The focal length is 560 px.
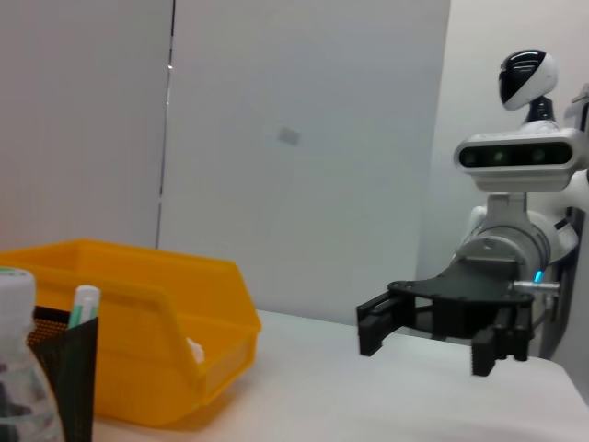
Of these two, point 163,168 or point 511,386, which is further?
point 163,168

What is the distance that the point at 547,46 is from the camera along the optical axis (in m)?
2.359

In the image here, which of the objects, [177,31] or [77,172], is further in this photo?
[177,31]

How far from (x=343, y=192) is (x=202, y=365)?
1.427ft

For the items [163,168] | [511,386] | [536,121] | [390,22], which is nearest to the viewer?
[511,386]

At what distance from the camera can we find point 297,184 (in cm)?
83.6

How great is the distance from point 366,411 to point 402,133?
409 mm

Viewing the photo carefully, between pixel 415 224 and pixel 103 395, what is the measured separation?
49.0 cm

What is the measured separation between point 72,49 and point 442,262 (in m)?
2.135

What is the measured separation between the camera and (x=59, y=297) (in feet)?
1.533

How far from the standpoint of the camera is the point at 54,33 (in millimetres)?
629

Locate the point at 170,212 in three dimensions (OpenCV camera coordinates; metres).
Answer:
(-0.187, -0.018, 0.891)

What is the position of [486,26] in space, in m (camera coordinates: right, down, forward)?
(0.835, -0.833, 2.391)

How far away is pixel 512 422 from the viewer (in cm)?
54.1

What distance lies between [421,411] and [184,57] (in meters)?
0.612

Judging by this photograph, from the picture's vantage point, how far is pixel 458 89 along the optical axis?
242.5 cm

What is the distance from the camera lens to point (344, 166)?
816 millimetres

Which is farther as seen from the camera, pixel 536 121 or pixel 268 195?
pixel 536 121

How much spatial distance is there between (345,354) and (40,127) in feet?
1.441

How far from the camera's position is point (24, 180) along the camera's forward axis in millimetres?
611

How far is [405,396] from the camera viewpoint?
22.73 inches

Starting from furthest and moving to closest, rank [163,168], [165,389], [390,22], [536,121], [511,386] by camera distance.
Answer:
[536,121]
[163,168]
[390,22]
[511,386]
[165,389]

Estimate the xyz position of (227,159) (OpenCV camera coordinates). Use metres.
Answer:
(-0.093, -0.098, 0.861)
